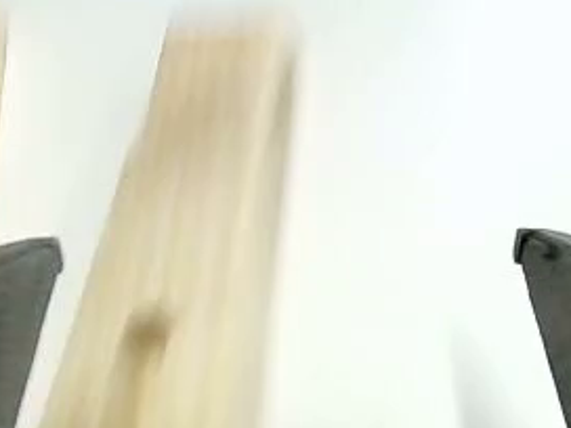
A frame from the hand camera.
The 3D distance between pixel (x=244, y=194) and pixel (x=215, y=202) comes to 0.3 in.
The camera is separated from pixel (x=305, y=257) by 6.3 in.
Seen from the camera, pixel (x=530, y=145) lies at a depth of 6.2 in.
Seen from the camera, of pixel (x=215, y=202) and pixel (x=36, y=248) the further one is pixel (x=215, y=202).
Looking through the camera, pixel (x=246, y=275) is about 5.8 in away.
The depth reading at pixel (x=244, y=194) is 6.2 in.
